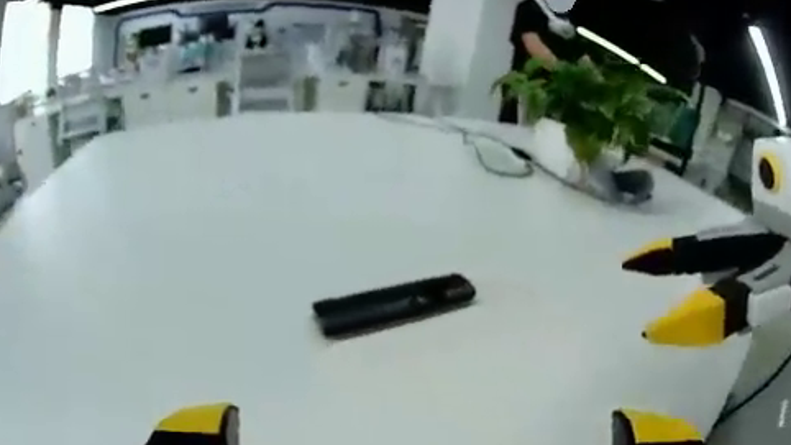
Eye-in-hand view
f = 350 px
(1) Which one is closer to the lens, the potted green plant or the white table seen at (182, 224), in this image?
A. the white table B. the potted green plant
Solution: A.
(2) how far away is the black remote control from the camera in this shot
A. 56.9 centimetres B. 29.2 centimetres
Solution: B.
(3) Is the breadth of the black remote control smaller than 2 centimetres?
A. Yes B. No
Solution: B.
